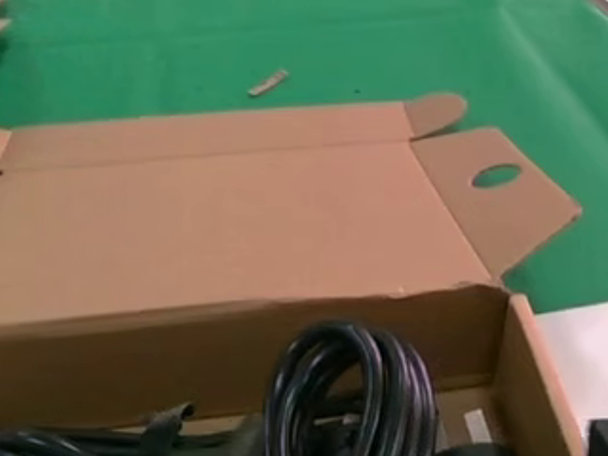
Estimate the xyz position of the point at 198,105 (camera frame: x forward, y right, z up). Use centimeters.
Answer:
(48.3, -6.7, 7.9)

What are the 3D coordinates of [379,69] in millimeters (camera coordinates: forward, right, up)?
(508, 52, 110)

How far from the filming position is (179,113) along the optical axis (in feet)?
1.566

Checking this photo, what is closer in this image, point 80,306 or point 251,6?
point 80,306

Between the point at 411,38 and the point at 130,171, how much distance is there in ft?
0.789

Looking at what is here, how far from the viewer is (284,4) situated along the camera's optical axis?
0.590 meters

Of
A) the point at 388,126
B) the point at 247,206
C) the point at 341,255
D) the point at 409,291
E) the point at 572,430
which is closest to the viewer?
the point at 572,430

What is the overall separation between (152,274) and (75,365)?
0.044 metres

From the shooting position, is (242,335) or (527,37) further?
(527,37)

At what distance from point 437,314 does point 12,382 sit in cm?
16.1

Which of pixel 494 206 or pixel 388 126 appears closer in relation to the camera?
pixel 494 206

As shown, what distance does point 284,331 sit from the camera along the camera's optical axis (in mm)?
293

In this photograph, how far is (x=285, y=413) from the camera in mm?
232

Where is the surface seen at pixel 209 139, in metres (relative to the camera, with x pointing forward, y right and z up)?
(0.441, -0.054, 0.052)

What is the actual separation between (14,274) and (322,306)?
130mm

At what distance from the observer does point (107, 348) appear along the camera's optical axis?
291 millimetres

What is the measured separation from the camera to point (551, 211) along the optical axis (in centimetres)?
31.7

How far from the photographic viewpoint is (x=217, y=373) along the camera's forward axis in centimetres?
30.1

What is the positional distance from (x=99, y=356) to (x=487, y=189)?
186 millimetres

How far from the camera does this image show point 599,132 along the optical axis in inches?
17.50

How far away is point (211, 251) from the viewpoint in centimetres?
32.8

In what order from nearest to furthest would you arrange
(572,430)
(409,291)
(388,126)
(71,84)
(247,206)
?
(572,430) → (409,291) → (247,206) → (388,126) → (71,84)

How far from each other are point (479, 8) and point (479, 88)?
124 mm
